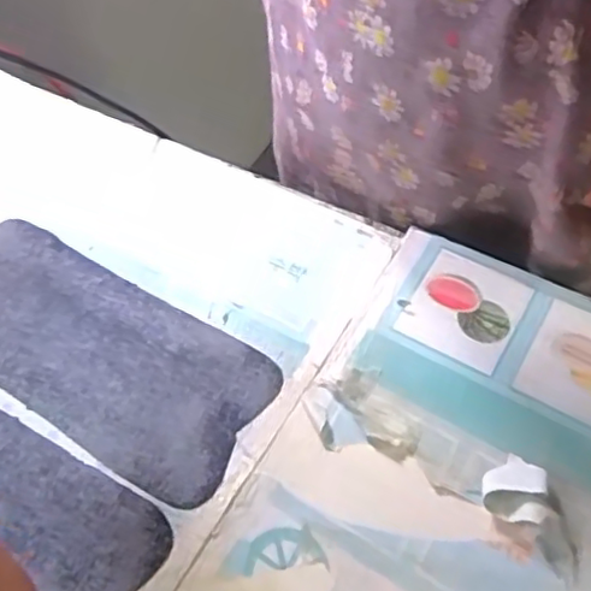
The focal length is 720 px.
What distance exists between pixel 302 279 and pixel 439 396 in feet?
0.35

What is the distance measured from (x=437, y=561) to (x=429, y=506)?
0.03 metres

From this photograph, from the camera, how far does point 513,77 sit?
0.32 metres

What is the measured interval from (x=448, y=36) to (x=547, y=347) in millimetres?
183

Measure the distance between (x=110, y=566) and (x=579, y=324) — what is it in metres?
0.28

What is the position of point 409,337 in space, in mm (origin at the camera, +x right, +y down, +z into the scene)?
(65, 24, 418)

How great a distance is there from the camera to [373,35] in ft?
1.16

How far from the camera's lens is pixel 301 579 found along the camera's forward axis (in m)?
0.34

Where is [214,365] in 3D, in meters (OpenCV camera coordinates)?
(-0.046, 0.039, 0.404)

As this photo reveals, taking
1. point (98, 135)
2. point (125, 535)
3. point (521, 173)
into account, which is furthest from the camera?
point (98, 135)

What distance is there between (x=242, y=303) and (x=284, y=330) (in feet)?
0.10

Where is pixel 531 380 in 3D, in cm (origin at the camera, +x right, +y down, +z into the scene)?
(12.7, 4.6, 39.8)

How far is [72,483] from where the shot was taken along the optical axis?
365 mm

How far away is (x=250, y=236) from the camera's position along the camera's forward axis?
1.514 ft

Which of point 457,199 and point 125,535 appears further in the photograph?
point 457,199

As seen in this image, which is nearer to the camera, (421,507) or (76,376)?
(421,507)

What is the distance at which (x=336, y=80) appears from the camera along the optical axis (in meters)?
0.40

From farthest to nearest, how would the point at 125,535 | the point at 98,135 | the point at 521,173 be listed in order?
the point at 98,135
the point at 521,173
the point at 125,535

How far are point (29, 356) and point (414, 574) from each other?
0.24 m

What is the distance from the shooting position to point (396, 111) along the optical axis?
1.255 ft

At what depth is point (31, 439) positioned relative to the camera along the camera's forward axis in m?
0.38

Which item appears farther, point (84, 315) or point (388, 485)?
point (84, 315)

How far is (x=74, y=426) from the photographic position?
388 mm
